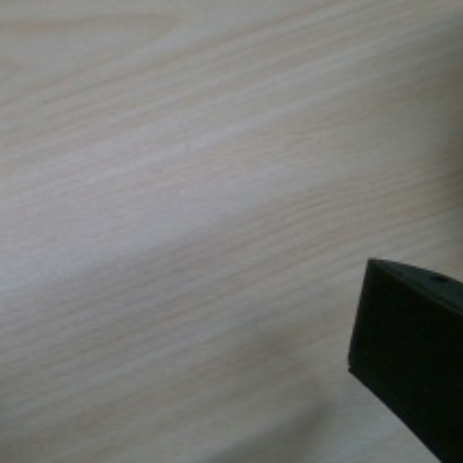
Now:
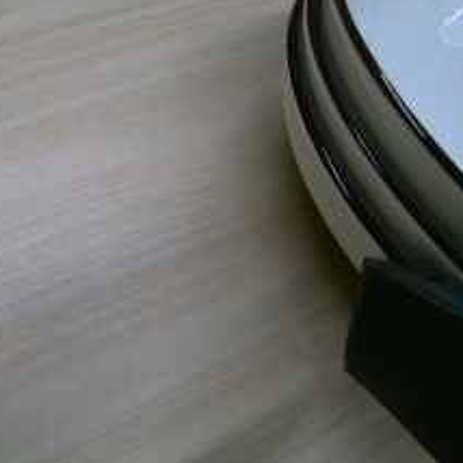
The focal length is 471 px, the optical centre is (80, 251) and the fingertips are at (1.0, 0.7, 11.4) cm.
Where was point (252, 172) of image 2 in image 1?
out of view
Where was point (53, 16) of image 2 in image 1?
[223, 25]
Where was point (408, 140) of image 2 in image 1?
out of view
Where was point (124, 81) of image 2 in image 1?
[307, 92]
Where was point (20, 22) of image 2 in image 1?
[191, 34]
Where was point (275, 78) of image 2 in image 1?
out of view
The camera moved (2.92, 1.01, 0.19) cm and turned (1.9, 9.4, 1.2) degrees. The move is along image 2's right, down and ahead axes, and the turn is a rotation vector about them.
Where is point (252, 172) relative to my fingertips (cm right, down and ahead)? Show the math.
Same point in image 1: out of view, so can't triangulate
Depth ≈ 13.9 cm
Right of the camera = (x − centre x) × depth ÷ focal length = (252 − 80) × 13.9 ÷ 471 = 5.1 cm
Down from the camera = (y − centre y) × depth ÷ focal length = (172 − 251) × 13.9 ÷ 471 = -2.3 cm
Offset = (right, down, depth) − fingertips = (5.1, -2.3, 13.9) − (1.0, 0.7, 11.4) = (4.1, -3.0, 2.5) cm
Between the fingers? no
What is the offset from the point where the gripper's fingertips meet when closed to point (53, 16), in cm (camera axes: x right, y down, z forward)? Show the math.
Same point in image 1: (223, 25)
Lens distortion: small
With the camera's turn undone = (223, 25) rotated by (-1.9, -9.4, -1.2) degrees = (136, 49)
Parallax in x = 136 − 53 = 83 px
Pixels from centre = 136 − 80 = 56 px
Depth = (focal length × move right − pixels from centre × move ahead) ÷ parallax = (471 × 2.92 − 56 × 0.19) ÷ 83 = (1375.32 − 10.64) ÷ 83 = 1364.68 ÷ 83 = 16.4 cm
Right of the camera = (x − centre x) × depth ÷ focal length = (53 − 80) × 16.4 ÷ 471 = -0.9 cm
Down from the camera = (y − centre y) × depth ÷ focal length = (16 − 251) × 16.4 ÷ 471 = -8.2 cm
Offset = (right, down, depth) − fingertips = (-0.9, -8.2, 16.4) − (1.0, 0.7, 11.4) = (-1.9, -8.9, 5.0) cm
Between the fingers? no
